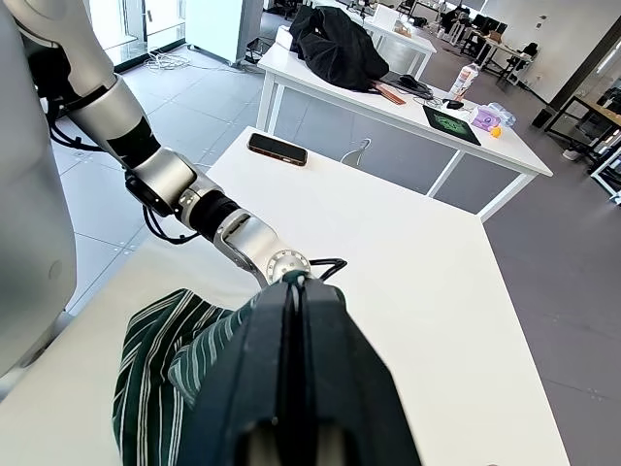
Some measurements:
which farther the surface at (39, 282) or the surface at (496, 411) - the surface at (496, 411)
depth of the surface at (37, 161) - 25.2cm
estimated depth of the surface at (154, 450) - 27.0cm
